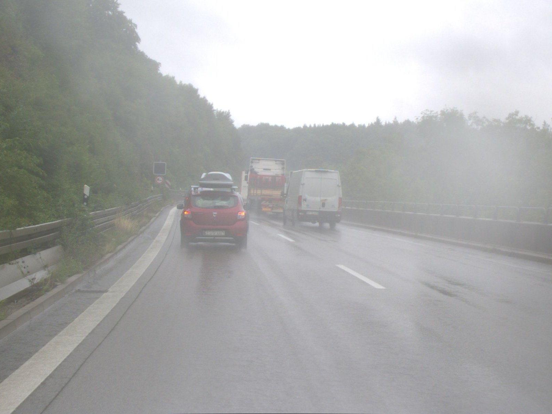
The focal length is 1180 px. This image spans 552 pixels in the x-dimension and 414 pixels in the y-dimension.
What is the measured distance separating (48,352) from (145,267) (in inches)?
451

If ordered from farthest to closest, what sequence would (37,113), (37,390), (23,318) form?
(37,113)
(23,318)
(37,390)

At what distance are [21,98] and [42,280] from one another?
757 inches

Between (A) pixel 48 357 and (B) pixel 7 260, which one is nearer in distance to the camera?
(A) pixel 48 357

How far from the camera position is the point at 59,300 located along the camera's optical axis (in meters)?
15.1

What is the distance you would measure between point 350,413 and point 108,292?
9.76 metres

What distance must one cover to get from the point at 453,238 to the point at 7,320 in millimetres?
26715

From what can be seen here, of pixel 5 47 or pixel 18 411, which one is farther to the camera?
pixel 5 47

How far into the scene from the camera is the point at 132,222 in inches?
1356

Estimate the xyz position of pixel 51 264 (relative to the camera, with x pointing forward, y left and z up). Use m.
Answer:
(17.75, 3.38, -0.86)

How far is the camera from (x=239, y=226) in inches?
1146

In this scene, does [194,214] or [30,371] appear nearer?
[30,371]

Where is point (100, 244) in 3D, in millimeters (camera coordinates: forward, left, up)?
(22627, 3361, -712)

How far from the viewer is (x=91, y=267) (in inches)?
761

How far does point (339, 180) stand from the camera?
167 ft

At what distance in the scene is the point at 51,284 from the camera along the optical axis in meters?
15.5

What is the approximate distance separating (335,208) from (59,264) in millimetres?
33512

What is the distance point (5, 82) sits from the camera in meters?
34.0

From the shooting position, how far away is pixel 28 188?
76.0ft

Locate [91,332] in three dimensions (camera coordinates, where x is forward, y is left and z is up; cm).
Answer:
(1245, 195, -131)

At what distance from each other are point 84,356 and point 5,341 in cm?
98

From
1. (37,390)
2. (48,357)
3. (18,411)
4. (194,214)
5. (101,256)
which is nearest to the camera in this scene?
(18,411)

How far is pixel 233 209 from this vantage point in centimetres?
2903
